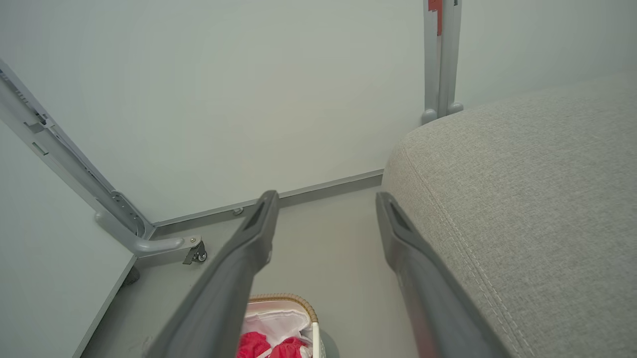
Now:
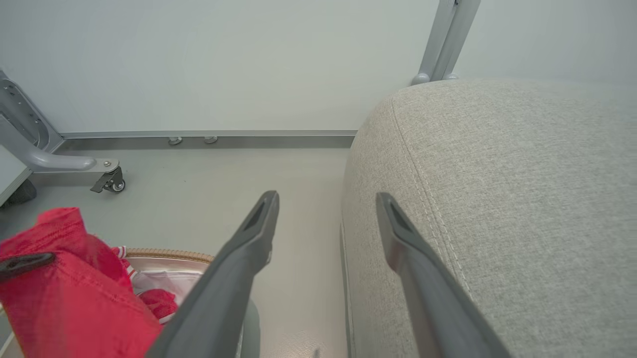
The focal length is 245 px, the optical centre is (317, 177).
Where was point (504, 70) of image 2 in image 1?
[503, 86]
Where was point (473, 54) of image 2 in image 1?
[469, 82]
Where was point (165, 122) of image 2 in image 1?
[230, 198]
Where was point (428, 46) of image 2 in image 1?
[427, 88]
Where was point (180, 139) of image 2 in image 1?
[242, 209]
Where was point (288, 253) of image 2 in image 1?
[351, 288]
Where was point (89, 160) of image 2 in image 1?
[179, 239]
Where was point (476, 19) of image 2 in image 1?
[460, 57]
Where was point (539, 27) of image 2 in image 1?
[519, 44]
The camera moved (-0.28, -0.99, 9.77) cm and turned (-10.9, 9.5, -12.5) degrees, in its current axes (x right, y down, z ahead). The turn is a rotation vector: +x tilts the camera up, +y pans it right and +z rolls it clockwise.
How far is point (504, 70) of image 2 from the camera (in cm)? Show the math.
Same point in image 1: (503, 86)
Lens distortion: small
With the camera's turn undone = (503, 86) rotated by (10.9, -9.5, 12.5) degrees = (475, 81)
Shift in x = 475 - 504 = -29 px
Pixels from centre = 475 - 317 = 158 px
Depth = (focal length * move right - pixels from centre * move ahead) / shift = (245 * (-0.28) - 158 * 9.77) / (-29) = (-68.6 - 1543.66) / (-29) = -1612.26 / (-29) = 55.6 cm
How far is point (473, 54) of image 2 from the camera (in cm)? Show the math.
Same point in image 1: (469, 82)
Lens distortion: small
With the camera's turn undone = (469, 82) rotated by (10.9, -9.5, 12.5) degrees = (448, 68)
Shift in x = 448 - 473 = -25 px
Pixels from centre = 448 - 317 = 131 px
Depth = (focal length * move right - pixels from centre * move ahead) / shift = (245 * (-0.28) - 131 * 9.77) / (-25) = (-68.6 - 1279.87) / (-25) = -1348.47 / (-25) = 53.9 cm
